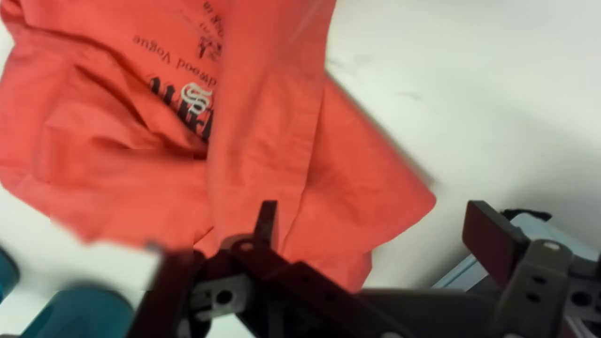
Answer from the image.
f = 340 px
For this image, determine the depth of the point at <110, 171>. -> 320 mm
The point at <568, 286> and the shirt @ <263, 155>: which one is nearer to the camera? -> the point at <568, 286>
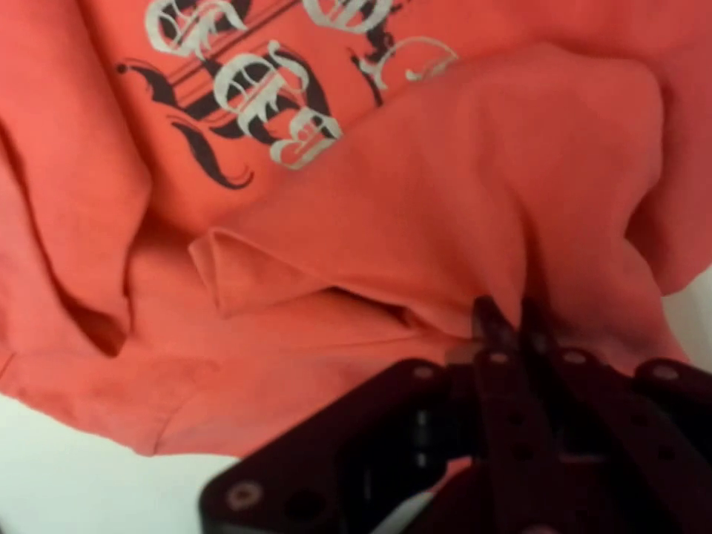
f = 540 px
For this image, determine the depth of the shirt @ <427, 200>. -> 164 mm
The point at <615, 27> and the point at <32, 244>: which one is nearer to the camera? -> the point at <615, 27>
